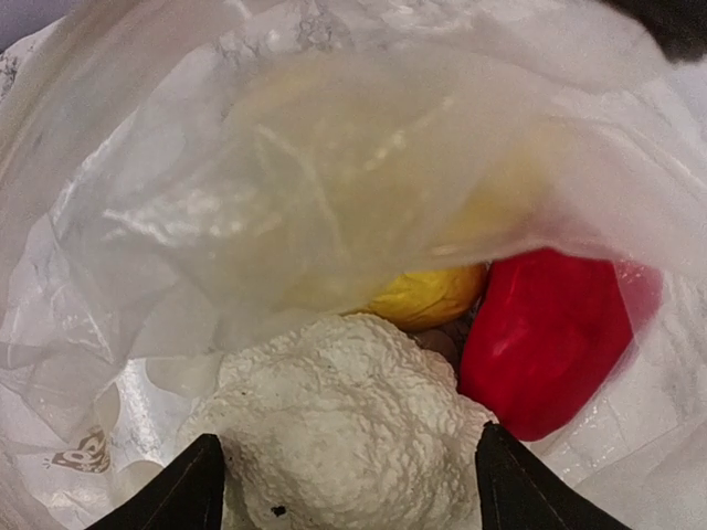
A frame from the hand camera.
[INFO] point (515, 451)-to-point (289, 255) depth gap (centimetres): 10.8
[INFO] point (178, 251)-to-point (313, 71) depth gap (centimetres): 5.3
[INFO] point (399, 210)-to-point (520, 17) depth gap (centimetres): 7.9
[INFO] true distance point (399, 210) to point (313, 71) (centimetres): 12.3
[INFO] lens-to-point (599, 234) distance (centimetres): 19.2
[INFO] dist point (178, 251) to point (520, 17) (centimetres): 34.4
